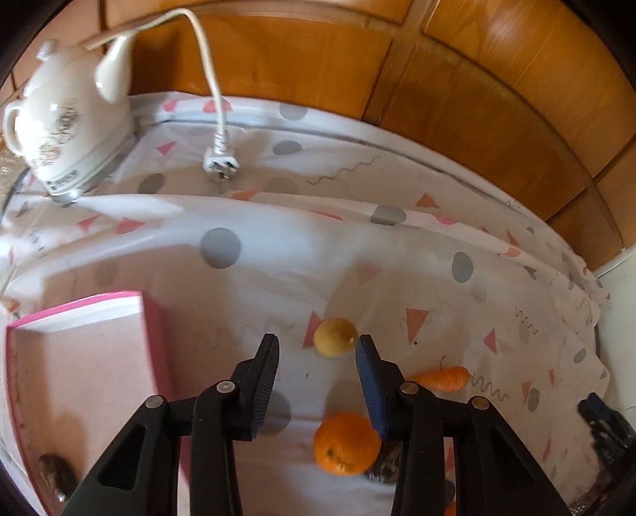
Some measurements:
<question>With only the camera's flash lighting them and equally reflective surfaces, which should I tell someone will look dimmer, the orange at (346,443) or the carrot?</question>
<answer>The carrot.</answer>
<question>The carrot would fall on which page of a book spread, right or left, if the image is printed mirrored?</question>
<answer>Left.</answer>
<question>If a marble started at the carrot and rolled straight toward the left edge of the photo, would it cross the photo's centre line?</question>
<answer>Yes.</answer>
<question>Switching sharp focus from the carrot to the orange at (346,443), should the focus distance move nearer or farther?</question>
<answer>Nearer.</answer>
